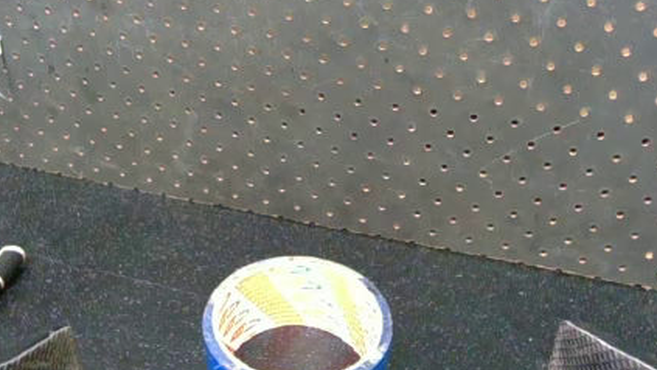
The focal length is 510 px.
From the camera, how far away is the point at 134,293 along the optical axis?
32.7 centimetres

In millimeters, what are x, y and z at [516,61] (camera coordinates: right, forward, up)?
(114, 310, 75)

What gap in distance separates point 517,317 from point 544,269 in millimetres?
58

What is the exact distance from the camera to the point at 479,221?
363mm

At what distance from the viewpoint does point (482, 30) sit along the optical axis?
30.7 centimetres

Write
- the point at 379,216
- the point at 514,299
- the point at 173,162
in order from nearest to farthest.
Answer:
the point at 514,299
the point at 379,216
the point at 173,162

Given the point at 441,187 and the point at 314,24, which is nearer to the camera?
the point at 314,24

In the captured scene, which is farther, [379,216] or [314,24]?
[379,216]

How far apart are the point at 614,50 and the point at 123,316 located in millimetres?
331

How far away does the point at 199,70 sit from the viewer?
369 mm

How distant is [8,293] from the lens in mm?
321

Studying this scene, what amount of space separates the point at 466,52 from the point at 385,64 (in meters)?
0.051

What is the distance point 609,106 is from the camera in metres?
0.307

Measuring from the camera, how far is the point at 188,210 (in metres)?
0.410

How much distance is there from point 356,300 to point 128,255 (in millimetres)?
175

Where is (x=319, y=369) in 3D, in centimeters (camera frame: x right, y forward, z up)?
(-0.5, 29.0, -10.4)

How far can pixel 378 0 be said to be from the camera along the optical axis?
0.316 m

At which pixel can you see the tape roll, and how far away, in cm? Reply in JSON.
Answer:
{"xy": [297, 349], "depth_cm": 30.0}
